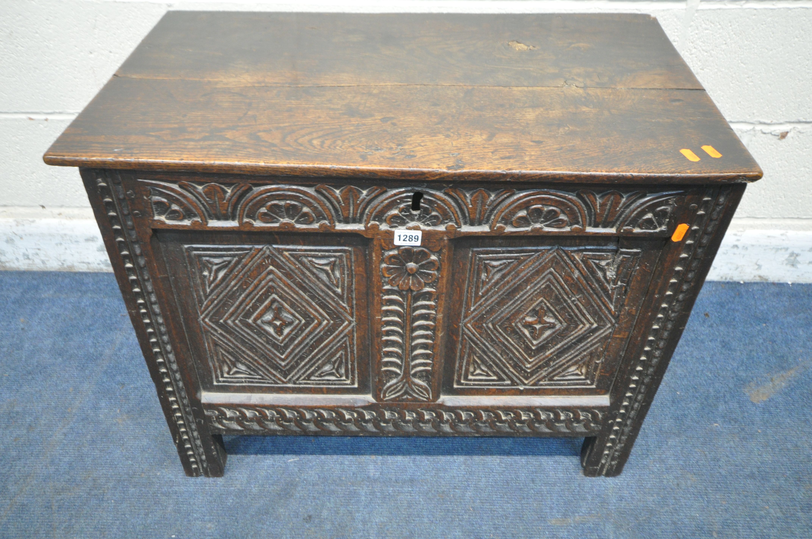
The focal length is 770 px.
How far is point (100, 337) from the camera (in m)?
1.381
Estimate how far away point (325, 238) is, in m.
0.909
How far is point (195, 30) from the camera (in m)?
1.073
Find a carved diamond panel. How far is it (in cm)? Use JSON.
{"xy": [539, 315], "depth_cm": 97.8}
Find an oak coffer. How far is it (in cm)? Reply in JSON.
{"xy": [405, 222], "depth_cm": 88.4}
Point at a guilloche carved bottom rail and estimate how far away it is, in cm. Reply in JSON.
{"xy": [404, 421], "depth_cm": 109.8}
